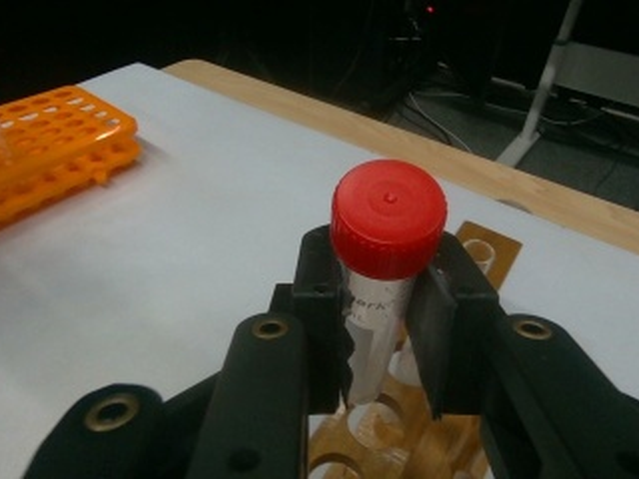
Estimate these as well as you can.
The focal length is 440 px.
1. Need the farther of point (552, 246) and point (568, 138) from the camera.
point (568, 138)
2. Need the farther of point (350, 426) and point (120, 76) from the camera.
point (120, 76)
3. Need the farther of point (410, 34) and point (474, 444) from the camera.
point (410, 34)
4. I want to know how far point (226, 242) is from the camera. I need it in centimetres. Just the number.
36.2
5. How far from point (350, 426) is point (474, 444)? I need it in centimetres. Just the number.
6.8
